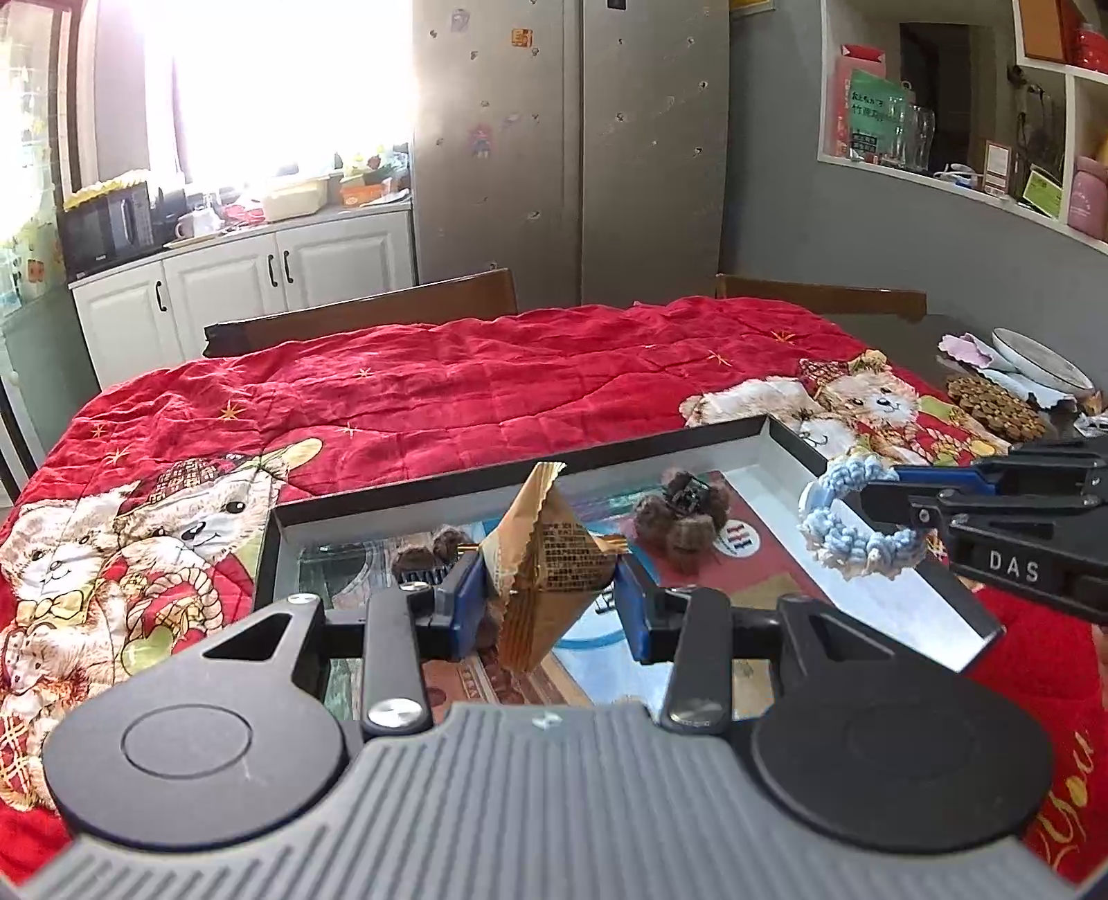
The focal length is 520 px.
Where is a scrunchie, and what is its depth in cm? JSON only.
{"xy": [848, 548], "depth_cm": 17.9}
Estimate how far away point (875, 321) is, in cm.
69.1
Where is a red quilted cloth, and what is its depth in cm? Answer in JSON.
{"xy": [156, 495], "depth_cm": 30.8}
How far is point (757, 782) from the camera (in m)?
0.046
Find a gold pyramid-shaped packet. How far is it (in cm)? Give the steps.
Pixel: (544, 563)
Edges: (494, 530), (584, 608)
Span in the image = sqrt((584 - 494)^2 + (608 - 530)^2) = 119 px
Actual span ≈ 3.4 cm
Depth = focal length * actual span / span in the image = 520 * 3.4 / 119 = 14.9 cm
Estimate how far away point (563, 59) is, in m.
1.081
